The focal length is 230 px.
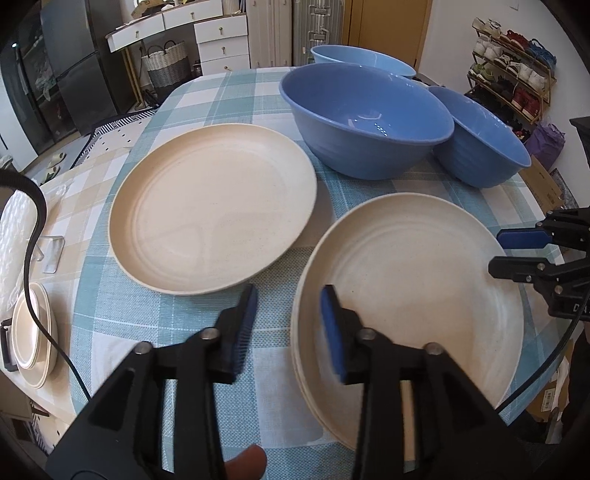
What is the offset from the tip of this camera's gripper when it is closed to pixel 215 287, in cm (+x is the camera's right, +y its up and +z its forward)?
(-5.4, -0.8, 2.6)

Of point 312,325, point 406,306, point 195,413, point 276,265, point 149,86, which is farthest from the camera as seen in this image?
point 149,86

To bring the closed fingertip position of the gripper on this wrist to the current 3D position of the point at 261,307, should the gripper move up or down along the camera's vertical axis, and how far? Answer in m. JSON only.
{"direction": "down", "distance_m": 0.030}

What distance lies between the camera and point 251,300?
0.107 meters

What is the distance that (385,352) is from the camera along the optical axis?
64mm

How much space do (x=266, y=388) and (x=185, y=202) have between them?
8.20 inches

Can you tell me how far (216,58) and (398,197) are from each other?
2068 millimetres

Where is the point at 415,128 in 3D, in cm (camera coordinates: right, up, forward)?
(16.8, 13.4, 24.2)

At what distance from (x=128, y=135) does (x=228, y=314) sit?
77.83 inches

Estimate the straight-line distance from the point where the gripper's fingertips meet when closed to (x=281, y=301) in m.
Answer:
0.059

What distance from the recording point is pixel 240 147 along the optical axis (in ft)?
0.917

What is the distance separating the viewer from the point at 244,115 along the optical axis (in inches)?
14.29

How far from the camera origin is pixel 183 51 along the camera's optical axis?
1383 mm

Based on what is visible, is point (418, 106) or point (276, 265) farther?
point (418, 106)

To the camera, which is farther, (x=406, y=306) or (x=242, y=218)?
(x=242, y=218)

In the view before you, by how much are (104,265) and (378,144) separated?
1.027ft

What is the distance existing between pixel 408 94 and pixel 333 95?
0.108m

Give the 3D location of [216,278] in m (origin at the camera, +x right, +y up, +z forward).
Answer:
(-0.062, -0.042, 0.184)

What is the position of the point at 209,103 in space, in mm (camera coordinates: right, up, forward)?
(-168, 268, 403)

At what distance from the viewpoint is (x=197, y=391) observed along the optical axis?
4.9cm

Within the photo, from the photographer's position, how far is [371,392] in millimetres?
48

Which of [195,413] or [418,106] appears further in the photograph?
[418,106]

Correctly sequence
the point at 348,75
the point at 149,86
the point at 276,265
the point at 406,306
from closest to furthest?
the point at 406,306 → the point at 276,265 → the point at 348,75 → the point at 149,86

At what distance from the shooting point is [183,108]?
15.75 inches

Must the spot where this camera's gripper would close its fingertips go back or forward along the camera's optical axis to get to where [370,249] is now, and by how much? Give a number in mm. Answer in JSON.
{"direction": "forward", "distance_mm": 26}

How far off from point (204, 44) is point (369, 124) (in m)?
1.920

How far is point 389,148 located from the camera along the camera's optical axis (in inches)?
6.49
